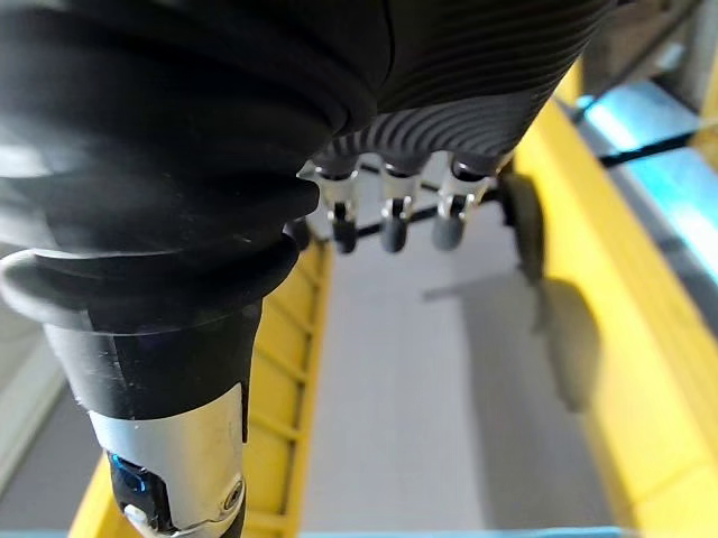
**For the log: distance between the spot at <236, 286> and the spot at <111, 327>, in metres?**
0.020

**0.13 meters: is the spot at <111, 327> farther than that from the camera? (Y/N)**
N.

**Is distance camera to the spot at <395, 84> smaller than 0.1 meters? (Y/N)**
Y.

